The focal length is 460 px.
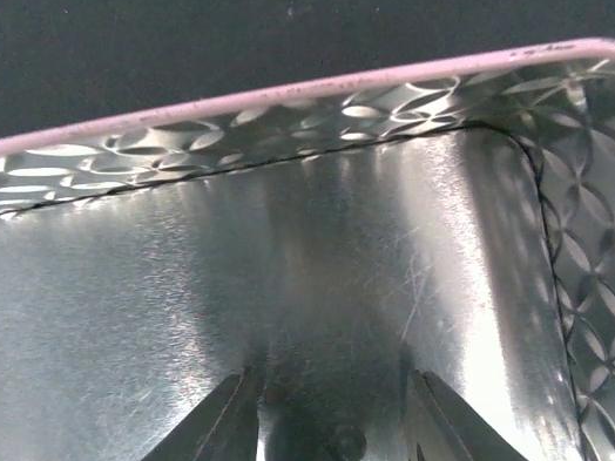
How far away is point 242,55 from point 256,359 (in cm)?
6.9

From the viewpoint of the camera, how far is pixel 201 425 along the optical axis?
0.227ft

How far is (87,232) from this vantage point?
10.5 centimetres

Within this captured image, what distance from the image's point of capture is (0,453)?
105mm

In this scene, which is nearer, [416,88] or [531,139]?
[416,88]

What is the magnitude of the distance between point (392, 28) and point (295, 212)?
0.156ft

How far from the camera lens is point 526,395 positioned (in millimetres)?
99

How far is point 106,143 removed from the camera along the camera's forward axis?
6.5 centimetres

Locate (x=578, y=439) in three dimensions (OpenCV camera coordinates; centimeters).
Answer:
(6.0, 4.6, 9.8)

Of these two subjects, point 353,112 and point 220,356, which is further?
point 220,356

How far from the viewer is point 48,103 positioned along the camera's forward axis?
109 millimetres

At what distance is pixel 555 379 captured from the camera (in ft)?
0.32

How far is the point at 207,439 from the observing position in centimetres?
6.5

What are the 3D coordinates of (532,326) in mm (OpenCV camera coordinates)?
(50, 21, 99)

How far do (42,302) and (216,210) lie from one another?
4.5 cm

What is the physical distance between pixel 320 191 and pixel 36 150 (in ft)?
0.19

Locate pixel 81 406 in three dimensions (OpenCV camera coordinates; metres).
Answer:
(-0.052, 0.040, 0.105)

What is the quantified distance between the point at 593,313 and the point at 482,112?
4.4 cm

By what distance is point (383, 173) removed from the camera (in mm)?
102

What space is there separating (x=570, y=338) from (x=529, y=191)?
0.03 meters

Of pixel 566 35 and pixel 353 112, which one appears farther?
pixel 566 35
